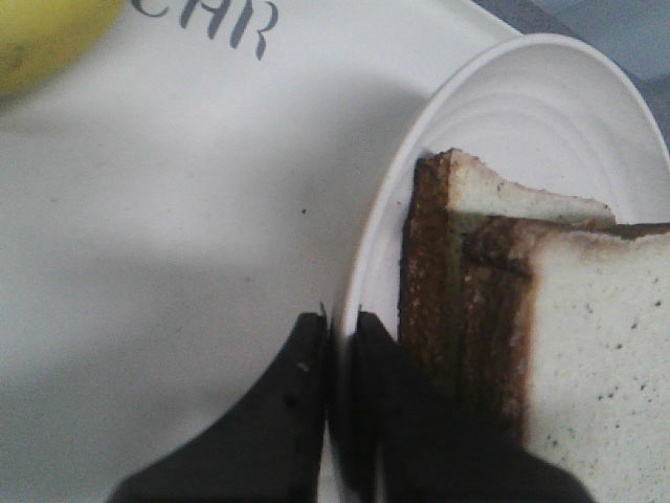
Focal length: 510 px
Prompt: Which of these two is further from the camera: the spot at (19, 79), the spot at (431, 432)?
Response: The spot at (19, 79).

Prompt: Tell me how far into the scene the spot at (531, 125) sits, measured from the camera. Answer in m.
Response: 0.198 m.

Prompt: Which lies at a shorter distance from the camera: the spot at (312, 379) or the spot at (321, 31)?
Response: The spot at (312, 379).

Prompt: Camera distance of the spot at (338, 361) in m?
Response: 0.112 m.

